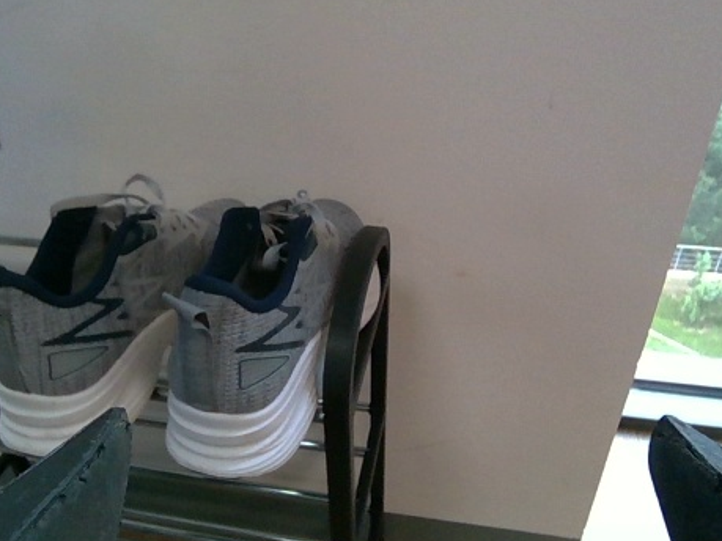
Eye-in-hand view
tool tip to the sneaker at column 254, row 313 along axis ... 21 cm
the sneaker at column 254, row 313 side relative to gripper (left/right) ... left
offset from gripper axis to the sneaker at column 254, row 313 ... 5 cm left, 11 cm down
